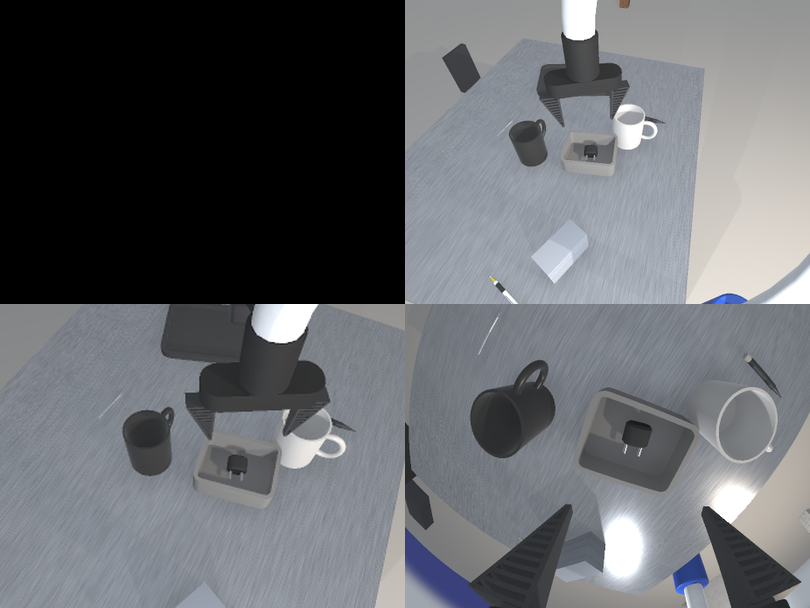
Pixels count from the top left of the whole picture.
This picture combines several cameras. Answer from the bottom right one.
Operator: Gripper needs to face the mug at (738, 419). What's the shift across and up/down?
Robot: 143 millimetres to the right, 39 millimetres up
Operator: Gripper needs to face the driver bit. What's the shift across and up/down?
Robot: 210 millimetres to the left, 167 millimetres up
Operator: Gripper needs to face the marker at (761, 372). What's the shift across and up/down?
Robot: 180 millimetres to the right, 107 millimetres up
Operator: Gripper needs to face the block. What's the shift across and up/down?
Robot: 82 millimetres to the left, 178 millimetres down
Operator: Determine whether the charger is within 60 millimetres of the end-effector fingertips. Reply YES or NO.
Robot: NO
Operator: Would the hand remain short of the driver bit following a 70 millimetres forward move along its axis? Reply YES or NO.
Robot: YES
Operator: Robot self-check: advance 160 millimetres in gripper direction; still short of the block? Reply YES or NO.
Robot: NO
